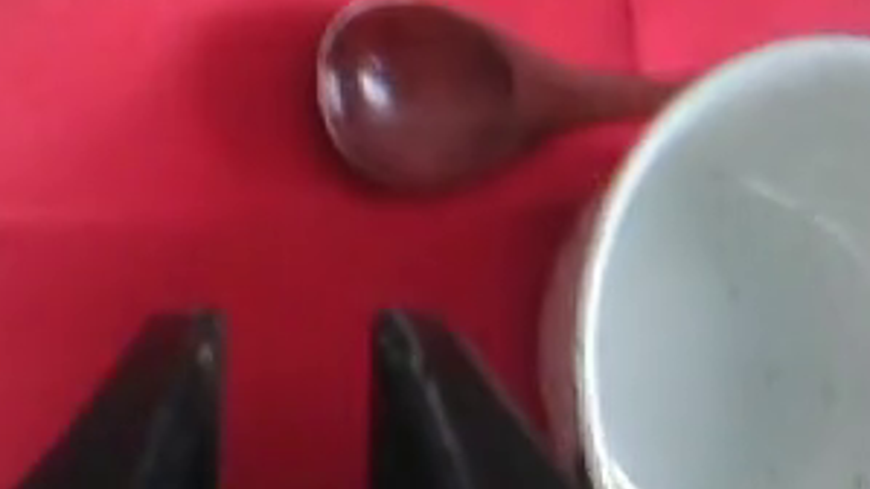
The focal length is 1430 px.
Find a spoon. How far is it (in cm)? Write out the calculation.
Pixel: (417, 94)
Opposite edges: (466, 185), (512, 35)
Size in the image = √((512 - 466)² + (185 - 35)²) = 157 px
Physical size ≈ 3.5 cm
Depth = focal length × physical size / size in the image = 1430 × 3.5 / 157 = 31.9 cm
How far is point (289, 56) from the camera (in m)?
0.298
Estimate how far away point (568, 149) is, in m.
0.318
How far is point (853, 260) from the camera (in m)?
0.314
